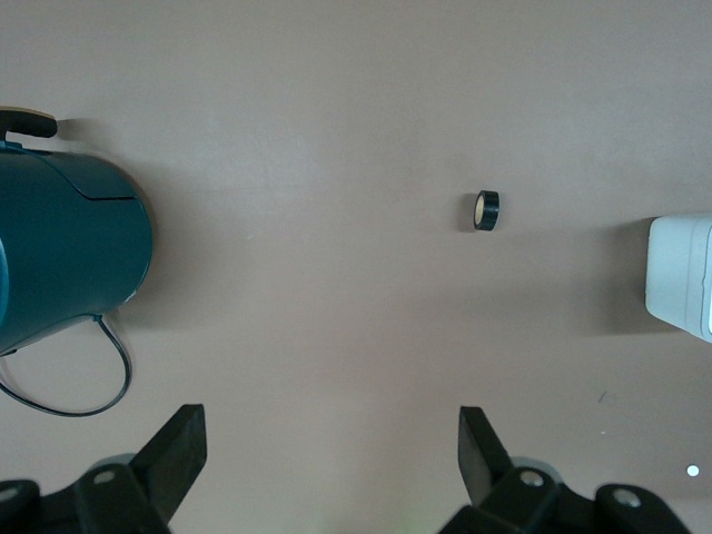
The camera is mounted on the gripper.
camera range gap the point at 177,234 over the big dark teal cylinder at pixel 62,250	18.0 centimetres
range the big dark teal cylinder at pixel 62,250 to the point at 177,234	18.7 centimetres
camera depth of the point at 184,226	61.4 centimetres
camera range to the point at 632,445	64.3 centimetres
